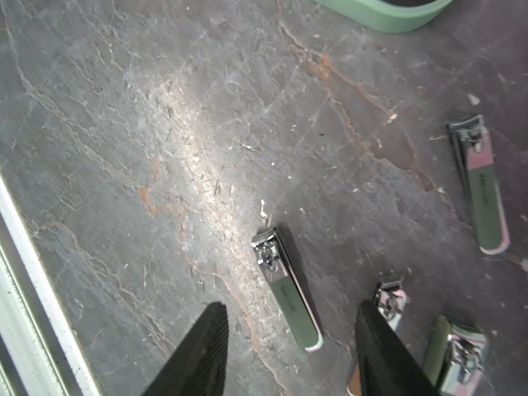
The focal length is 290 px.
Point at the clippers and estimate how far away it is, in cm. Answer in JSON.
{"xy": [286, 288], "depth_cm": 12.7}
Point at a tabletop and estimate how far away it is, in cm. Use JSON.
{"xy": [99, 89], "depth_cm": 14.0}
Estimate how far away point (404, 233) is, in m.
0.132
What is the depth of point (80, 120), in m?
0.142
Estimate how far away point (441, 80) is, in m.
0.127
